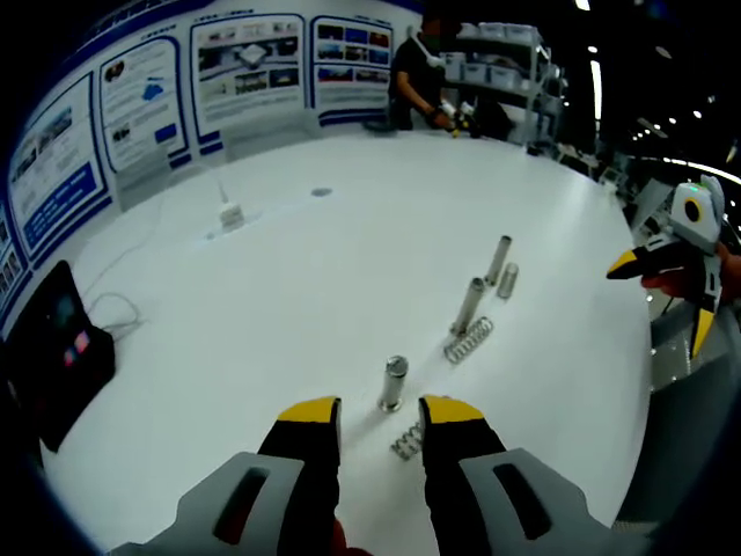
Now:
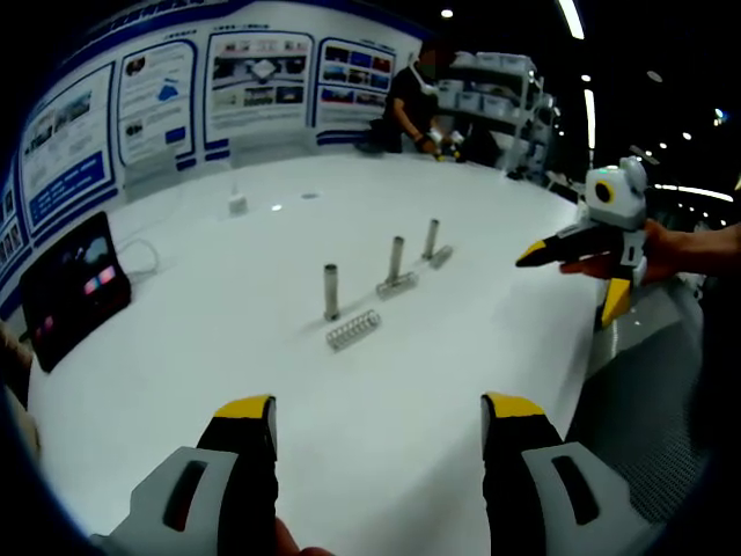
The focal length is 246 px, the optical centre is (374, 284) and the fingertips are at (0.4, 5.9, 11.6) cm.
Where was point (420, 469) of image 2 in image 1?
out of view
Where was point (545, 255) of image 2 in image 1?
[633, 268]
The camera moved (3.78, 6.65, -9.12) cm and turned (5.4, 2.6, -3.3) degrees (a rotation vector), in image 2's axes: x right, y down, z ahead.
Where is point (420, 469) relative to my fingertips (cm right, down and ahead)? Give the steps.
Match in image 1: out of view, so can't triangulate
Depth ≈ 13.0 cm
Right of the camera ≈ 3.2 cm
Down from the camera ≈ 12.6 cm
From the fingertips = (right, down, depth) − fingertips = (3.2, 12.6, 13.0) − (0.4, 5.9, 11.6) = (2.8, 6.7, 1.4) cm
Between the fingers? no
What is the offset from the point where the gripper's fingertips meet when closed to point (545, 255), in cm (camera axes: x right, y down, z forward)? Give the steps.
Match in image 1: (633, 268)
Lens distortion: too large to triangulate
Depth ≈ 24.3 cm
Right of the camera ≈ 20.7 cm
Down from the camera ≈ -3.5 cm
From the fingertips = (right, down, depth) − fingertips = (20.7, -3.5, 24.3) − (0.4, 5.9, 11.6) = (20.3, -9.4, 12.7) cm
Between the fingers? no
